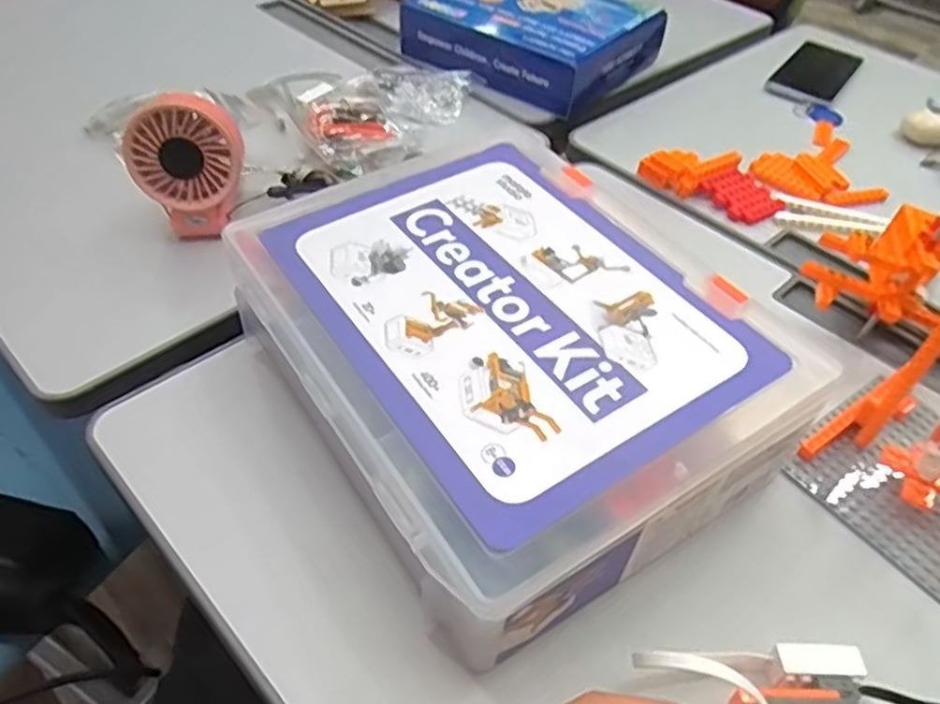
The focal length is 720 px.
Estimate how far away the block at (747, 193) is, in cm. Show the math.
Edge pixels: (715, 176), (766, 219)
Physical size parallel to the image plane ≈ 6.0 cm
Apparent size = sqrt((766 - 715)^2 + (219 - 176)^2) = 67 px
Depth = focal length * physical size / apparent size = 720 * 6.0 / 67 = 64.5 cm
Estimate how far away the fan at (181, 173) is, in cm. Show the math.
Edge pixels: (181, 92), (181, 239)
Physical size parallel to the image plane ≈ 10.8 cm
Apparent size = 239 - 92 = 147 px
Depth = focal length * physical size / apparent size = 720 * 10.8 / 147 = 52.9 cm
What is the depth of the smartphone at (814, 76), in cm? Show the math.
Edge pixels: (765, 89), (863, 60)
Physical size parallel to the image plane ≈ 12.0 cm
Apparent size = sqrt((863 - 765)^2 + (89 - 60)^2) = 102 px
Depth = focal length * physical size / apparent size = 720 * 12.0 / 102 = 84.7 cm
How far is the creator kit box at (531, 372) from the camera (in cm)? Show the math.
Edge pixels: (362, 176), (626, 580)
Physical size parallel to the image plane ≈ 29.5 cm
Apparent size = sqrt((626 - 362)^2 + (580 - 176)^2) = 483 px
Depth = focal length * physical size / apparent size = 720 * 29.5 / 483 = 44.0 cm
